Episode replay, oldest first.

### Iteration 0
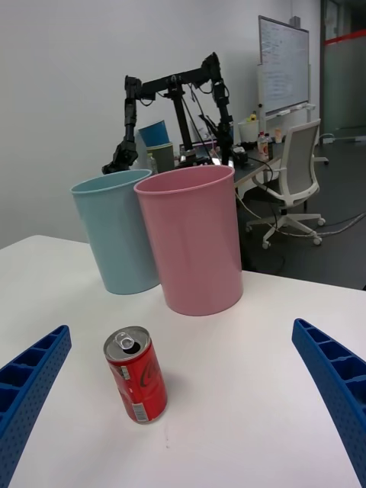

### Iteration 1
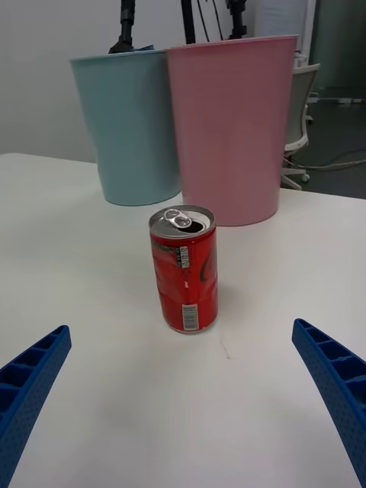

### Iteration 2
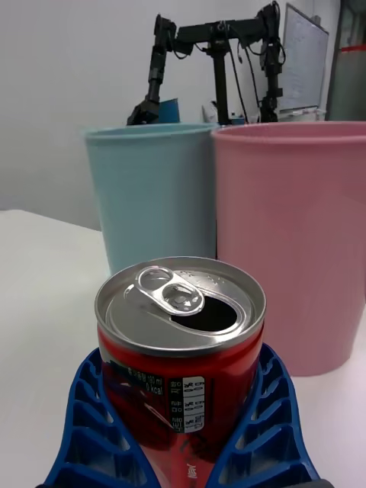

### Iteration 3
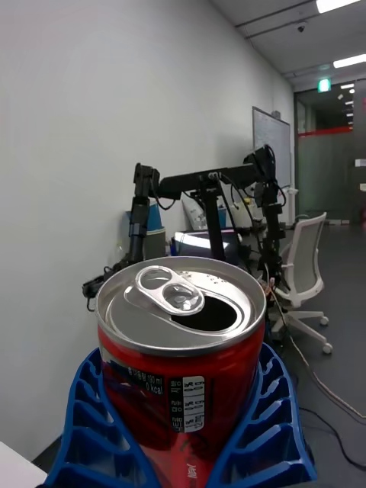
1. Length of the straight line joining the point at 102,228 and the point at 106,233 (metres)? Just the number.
0.04
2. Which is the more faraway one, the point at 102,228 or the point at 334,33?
point at 334,33
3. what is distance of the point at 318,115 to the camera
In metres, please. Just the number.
5.92
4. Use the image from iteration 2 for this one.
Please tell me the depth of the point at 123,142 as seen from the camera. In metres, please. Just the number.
0.29
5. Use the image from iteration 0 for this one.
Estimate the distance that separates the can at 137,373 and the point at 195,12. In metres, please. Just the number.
3.05
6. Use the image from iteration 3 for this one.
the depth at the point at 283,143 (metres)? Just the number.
3.96
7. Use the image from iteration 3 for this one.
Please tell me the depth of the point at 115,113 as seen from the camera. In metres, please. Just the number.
1.71
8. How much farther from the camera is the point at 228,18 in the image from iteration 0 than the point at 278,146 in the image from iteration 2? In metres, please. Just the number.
2.72
